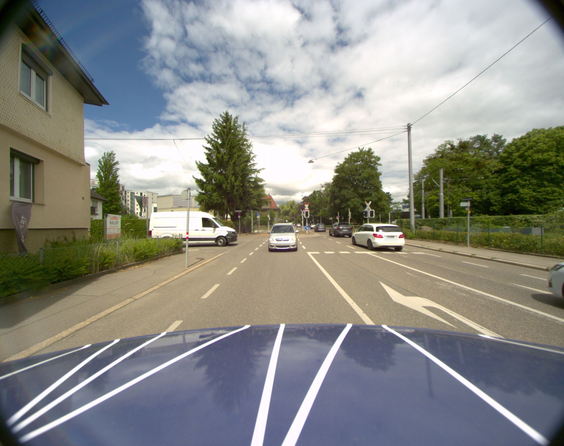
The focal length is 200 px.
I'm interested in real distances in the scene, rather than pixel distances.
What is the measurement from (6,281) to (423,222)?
91.8ft

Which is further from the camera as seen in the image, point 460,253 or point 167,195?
point 167,195

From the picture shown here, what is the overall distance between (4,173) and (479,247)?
1968 cm

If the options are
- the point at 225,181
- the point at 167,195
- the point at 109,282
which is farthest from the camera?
the point at 167,195

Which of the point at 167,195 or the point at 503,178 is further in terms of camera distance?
the point at 167,195

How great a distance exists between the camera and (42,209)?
6182 millimetres

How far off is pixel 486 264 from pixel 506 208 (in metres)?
40.3

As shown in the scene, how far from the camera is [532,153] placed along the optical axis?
31.5m

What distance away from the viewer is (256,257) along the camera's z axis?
10096mm

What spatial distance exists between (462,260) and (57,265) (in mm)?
14409

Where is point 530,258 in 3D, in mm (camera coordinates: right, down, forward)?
(10895, 1461, 8723)

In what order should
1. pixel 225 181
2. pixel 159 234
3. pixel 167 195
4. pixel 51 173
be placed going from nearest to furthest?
pixel 51 173 < pixel 159 234 < pixel 225 181 < pixel 167 195

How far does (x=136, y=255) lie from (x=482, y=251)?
1639 cm

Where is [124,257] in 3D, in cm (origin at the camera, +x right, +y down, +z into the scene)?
(-538, 110, 671)

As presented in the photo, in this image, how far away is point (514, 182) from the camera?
3283cm

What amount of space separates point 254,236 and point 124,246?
1861 centimetres

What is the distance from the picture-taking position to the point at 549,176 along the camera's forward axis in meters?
29.6

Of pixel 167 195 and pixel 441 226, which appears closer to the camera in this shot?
pixel 441 226

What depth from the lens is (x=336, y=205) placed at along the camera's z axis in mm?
49307

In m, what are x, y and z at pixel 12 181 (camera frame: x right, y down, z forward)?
(-7.58, -1.21, 5.55)

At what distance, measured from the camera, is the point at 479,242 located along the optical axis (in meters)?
11.7

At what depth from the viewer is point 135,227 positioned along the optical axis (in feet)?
68.9

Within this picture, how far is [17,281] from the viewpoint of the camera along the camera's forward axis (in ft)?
12.6
